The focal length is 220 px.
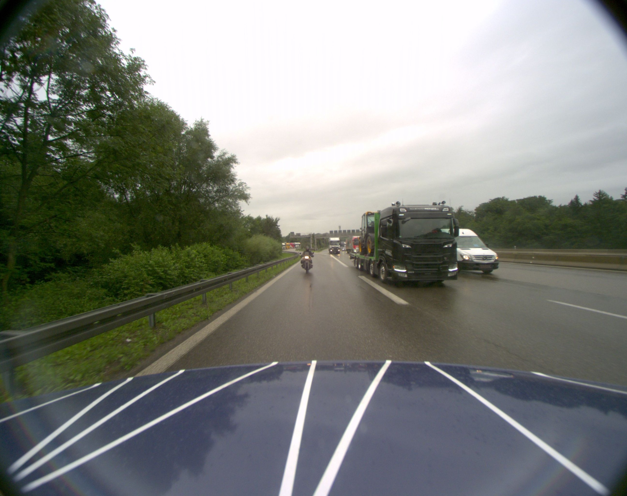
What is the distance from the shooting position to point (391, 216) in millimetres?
8445

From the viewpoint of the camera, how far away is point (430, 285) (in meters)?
8.04

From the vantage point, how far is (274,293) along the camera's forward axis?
8455 mm

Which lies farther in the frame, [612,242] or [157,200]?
[612,242]

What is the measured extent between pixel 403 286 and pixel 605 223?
107 meters

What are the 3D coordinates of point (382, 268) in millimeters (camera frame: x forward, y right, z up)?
(9183, 2835, -742)

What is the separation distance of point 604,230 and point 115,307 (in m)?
113

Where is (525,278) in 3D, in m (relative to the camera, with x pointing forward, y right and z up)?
(10.43, 9.98, -1.34)

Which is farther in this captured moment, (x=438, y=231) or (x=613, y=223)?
(x=613, y=223)

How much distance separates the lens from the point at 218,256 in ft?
57.7

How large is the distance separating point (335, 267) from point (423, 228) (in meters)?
9.62

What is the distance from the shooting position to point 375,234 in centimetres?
1053

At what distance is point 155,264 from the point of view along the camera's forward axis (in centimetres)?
1145

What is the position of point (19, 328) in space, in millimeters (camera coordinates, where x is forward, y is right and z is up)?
(5828, -7825, -2066)

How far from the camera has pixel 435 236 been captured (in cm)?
933

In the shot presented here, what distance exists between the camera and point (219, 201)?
22146 millimetres

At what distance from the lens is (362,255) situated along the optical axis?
1473 centimetres

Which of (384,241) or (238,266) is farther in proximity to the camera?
(238,266)

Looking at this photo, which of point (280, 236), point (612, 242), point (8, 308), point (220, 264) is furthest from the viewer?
point (612, 242)

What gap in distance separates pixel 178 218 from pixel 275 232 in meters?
35.2

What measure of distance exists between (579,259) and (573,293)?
41.5 ft

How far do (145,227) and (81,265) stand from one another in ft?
45.2

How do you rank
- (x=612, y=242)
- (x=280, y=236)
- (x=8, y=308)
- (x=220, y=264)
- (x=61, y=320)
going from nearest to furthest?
(x=8, y=308) < (x=61, y=320) < (x=220, y=264) < (x=280, y=236) < (x=612, y=242)
